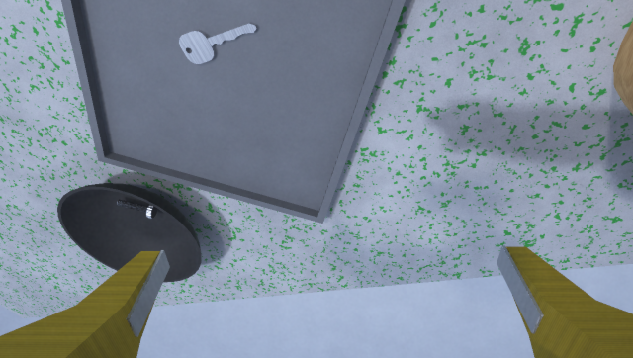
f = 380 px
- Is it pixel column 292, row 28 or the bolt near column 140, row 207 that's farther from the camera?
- the bolt near column 140, row 207
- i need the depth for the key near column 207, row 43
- 24.9 centimetres
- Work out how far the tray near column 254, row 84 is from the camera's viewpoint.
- 26.6 centimetres
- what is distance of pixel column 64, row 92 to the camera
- 30.2 centimetres
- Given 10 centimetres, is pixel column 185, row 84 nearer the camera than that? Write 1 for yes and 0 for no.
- 0
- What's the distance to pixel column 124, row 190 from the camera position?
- 31.6 centimetres
